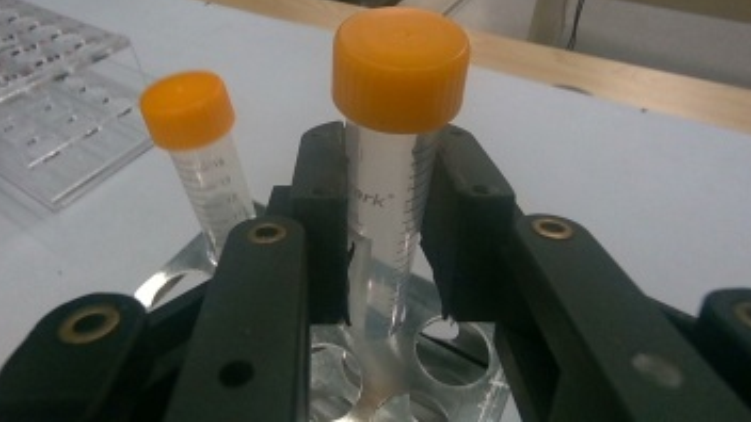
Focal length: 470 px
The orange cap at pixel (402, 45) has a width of 2 centimeters.
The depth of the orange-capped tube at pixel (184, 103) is 11 centimeters.
